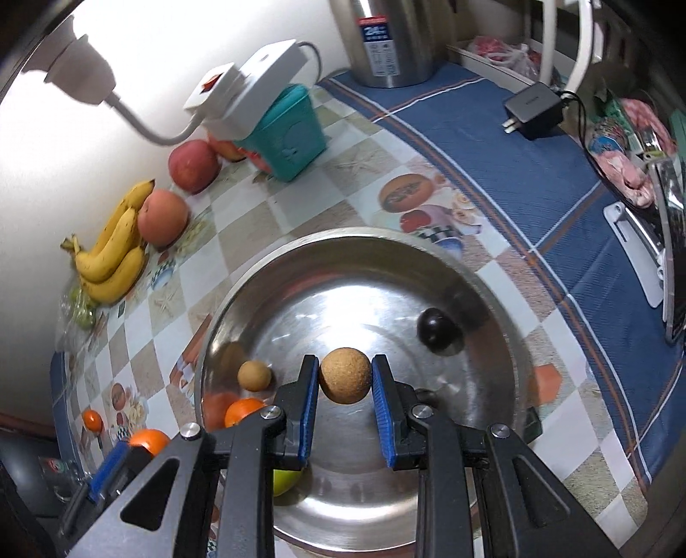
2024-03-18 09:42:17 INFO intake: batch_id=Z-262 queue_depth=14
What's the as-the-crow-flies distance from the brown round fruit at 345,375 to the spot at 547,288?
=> Around 166 mm
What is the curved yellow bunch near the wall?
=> It is a bunch of bananas.
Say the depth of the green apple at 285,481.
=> Around 144 mm
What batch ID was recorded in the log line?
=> The recorded batch ID is Z-262.
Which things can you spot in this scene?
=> Metal bowl, round fruits, bananas, teal basket, black adapter, steel container, patterned tablecloth, gripper
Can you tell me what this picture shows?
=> A gripper holds a round brown object over a shiny metal bowl on a table with a patterned cloth, with fruit and household items around it.
